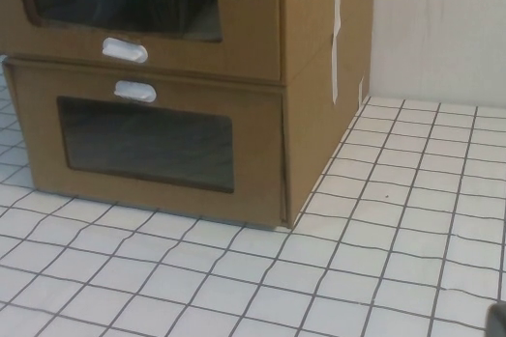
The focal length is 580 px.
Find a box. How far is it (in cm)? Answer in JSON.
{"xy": [188, 145], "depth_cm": 53.0}
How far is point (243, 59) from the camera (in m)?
0.463
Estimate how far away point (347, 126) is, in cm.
73.6
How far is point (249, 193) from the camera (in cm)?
53.9
